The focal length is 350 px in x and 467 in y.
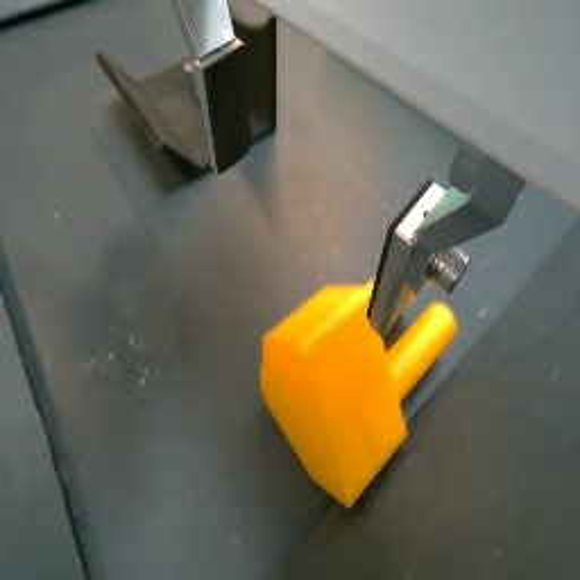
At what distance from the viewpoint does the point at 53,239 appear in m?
0.253

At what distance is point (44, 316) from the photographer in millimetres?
224

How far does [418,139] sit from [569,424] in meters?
0.225

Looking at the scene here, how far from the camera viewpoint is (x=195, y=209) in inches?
10.59

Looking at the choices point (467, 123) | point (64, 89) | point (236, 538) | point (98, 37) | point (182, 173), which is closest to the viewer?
point (467, 123)

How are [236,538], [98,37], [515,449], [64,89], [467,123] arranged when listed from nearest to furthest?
1. [467,123]
2. [515,449]
3. [236,538]
4. [64,89]
5. [98,37]

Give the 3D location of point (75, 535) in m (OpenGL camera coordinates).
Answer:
(-0.100, -0.089, -0.169)

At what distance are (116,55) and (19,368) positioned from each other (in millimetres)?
278

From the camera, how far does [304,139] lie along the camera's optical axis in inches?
12.23

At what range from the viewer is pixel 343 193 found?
0.919 feet

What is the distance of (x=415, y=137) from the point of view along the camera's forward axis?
31.6 cm

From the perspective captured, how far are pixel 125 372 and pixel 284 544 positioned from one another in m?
0.116

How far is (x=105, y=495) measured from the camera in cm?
17.8

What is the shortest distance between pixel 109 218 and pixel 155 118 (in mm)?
69

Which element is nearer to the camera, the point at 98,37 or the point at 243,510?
the point at 243,510

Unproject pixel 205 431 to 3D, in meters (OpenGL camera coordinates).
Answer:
(-0.043, -0.058, -0.193)

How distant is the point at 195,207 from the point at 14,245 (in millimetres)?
129

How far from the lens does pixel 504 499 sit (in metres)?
0.128

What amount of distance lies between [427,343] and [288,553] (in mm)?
107

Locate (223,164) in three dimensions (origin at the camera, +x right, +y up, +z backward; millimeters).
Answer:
(-29, 45, -168)

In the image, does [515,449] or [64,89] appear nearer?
[515,449]

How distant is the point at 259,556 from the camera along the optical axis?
0.548 ft

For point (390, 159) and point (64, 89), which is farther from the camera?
point (64, 89)
